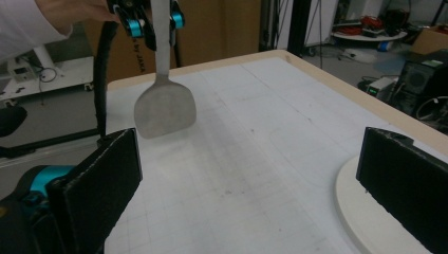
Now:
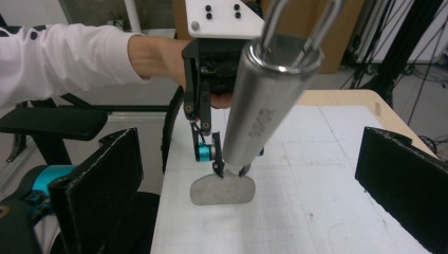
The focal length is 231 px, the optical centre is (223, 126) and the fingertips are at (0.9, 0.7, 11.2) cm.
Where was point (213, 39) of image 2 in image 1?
out of view
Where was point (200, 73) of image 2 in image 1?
out of view
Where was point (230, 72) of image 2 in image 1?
out of view
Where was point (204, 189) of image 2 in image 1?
[148, 116]
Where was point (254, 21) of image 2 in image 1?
out of view
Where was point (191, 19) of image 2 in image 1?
out of view
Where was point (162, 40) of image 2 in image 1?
out of view
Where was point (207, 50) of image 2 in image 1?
out of view
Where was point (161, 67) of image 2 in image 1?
[76, 6]
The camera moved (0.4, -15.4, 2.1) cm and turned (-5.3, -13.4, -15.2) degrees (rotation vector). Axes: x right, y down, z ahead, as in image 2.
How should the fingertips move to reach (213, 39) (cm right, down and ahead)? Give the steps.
Match in image 1: out of view, so can't triangulate
Depth by eye ≈ 18.3 cm
Right of the camera = (x - centre x) × depth / focal length = (213 - 223) × 18.3 / 231 = -0.8 cm
Down from the camera = (y - centre y) × depth / focal length = (39 - 126) × 18.3 / 231 = -6.9 cm
Offset = (right, down, depth) - fingertips = (-0.8, -6.9, 18.3) - (0.9, 0.7, 11.2) = (-1.7, -7.6, 7.1) cm
Between the fingers? no
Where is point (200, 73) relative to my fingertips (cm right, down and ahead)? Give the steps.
Match in image 1: out of view, so can't triangulate
Depth by eye ≈ 21.1 cm
Right of the camera = (x - centre x) × depth / focal length = (200 - 223) × 21.1 / 231 = -2.1 cm
Down from the camera = (y - centre y) × depth / focal length = (73 - 126) × 21.1 / 231 = -4.8 cm
Offset = (right, down, depth) - fingertips = (-2.1, -4.8, 21.1) - (0.9, 0.7, 11.2) = (-3.0, -5.5, 9.9) cm
Between the fingers? no
